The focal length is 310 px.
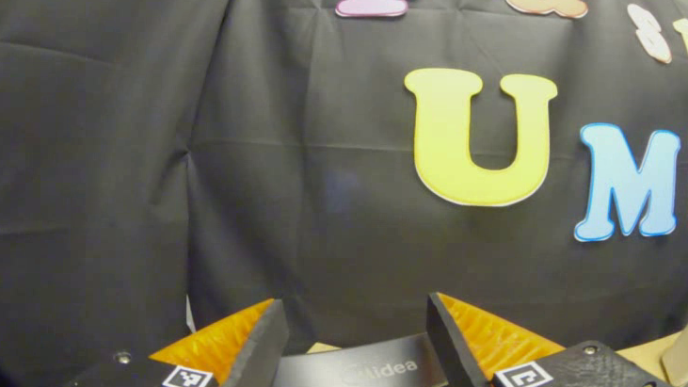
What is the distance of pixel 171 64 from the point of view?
2.087 ft

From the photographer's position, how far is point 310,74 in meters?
0.672

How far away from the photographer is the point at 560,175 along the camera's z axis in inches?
21.18

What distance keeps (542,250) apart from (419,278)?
288mm

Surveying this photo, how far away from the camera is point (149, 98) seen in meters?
0.600

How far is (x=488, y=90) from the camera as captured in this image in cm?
56.6

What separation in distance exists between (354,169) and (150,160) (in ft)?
1.657

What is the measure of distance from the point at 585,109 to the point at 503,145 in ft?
0.870

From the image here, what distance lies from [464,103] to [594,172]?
1.215 ft

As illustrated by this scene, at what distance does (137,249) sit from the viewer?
1.981ft

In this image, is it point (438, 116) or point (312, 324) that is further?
point (312, 324)

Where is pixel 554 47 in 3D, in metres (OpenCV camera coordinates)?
(0.524, -0.396, 0.521)

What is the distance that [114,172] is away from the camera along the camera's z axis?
1.791 feet

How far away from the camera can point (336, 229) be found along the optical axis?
2.134 feet

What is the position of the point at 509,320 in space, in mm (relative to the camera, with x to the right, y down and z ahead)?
(380, 353, 572)

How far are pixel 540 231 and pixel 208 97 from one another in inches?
36.44

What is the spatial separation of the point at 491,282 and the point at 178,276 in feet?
2.565

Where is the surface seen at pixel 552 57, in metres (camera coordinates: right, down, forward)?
(0.505, -0.359, 0.526)

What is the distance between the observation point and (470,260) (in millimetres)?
590

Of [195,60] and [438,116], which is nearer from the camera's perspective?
[438,116]

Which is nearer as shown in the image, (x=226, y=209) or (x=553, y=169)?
(x=553, y=169)
